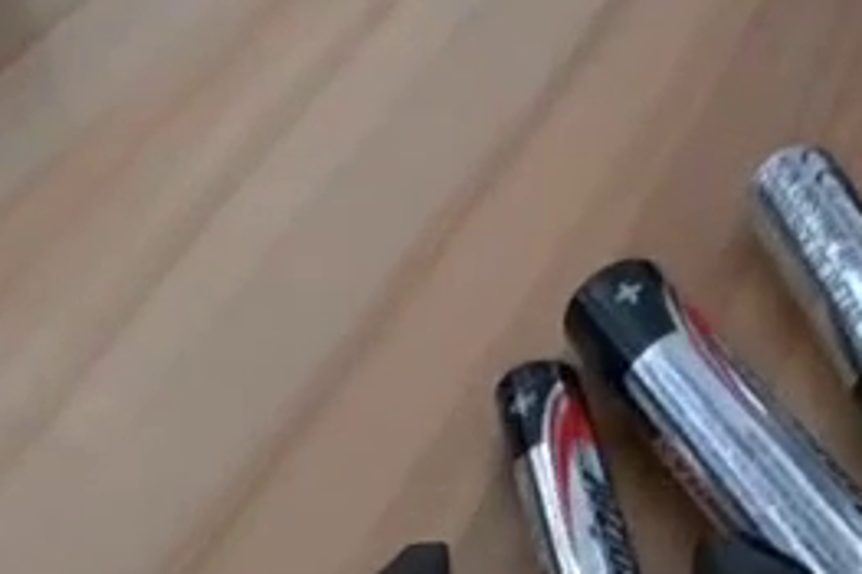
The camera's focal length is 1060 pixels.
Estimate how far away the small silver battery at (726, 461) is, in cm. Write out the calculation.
Physical size ≈ 1.3 cm
Opposite edges: (693, 493), (782, 410)
Apparent size = √((782 − 693)² + (493 − 410)²) = 122 px
Depth = focal length × physical size / apparent size = 1060 × 1.3 / 122 = 11.3 cm
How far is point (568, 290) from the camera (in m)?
0.138
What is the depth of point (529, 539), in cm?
11.4
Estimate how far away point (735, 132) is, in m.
0.158
